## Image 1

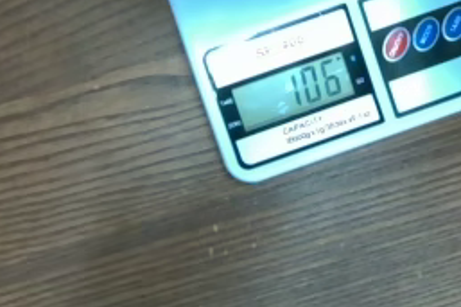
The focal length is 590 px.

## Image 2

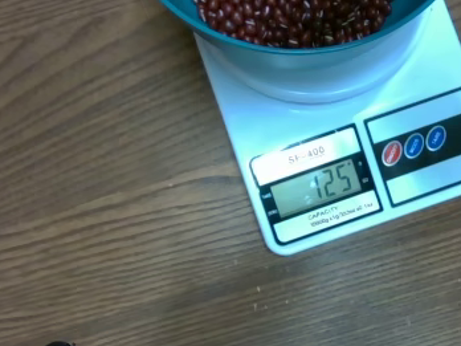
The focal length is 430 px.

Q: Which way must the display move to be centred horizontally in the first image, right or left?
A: left
